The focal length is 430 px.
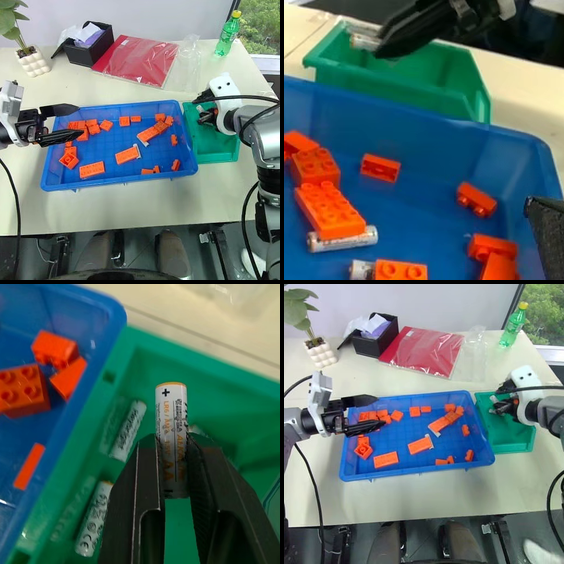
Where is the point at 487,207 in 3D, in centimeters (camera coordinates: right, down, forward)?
(4.7, 5.2, 34.0)

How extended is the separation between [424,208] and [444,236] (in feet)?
0.106

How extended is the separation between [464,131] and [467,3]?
0.097 meters

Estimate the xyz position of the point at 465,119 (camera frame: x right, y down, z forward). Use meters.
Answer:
(0.032, -0.016, 0.359)

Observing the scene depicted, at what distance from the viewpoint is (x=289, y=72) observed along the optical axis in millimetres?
504

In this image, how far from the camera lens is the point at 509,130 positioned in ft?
1.188

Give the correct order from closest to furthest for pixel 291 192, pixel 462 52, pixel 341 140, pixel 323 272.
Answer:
pixel 323 272 → pixel 291 192 → pixel 341 140 → pixel 462 52

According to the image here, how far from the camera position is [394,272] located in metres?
0.246

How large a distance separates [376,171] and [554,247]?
0.267 metres

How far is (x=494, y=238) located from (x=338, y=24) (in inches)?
10.51

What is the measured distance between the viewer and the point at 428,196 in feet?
1.158

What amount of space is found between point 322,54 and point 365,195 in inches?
5.24

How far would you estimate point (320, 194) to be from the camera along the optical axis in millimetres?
298

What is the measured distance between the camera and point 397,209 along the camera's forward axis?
0.330 m

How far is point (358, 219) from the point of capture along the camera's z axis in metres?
0.277

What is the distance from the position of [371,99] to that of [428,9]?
87 millimetres

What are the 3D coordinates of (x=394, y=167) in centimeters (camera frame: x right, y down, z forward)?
(-2.5, 2.3, 35.4)

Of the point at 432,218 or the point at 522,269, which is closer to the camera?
the point at 522,269

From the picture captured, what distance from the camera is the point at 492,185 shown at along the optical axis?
14.51 inches

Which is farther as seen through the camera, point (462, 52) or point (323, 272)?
point (462, 52)

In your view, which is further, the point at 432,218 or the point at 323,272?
the point at 432,218

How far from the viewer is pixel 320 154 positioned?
0.330 m

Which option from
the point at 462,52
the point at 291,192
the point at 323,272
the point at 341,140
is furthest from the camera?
the point at 462,52
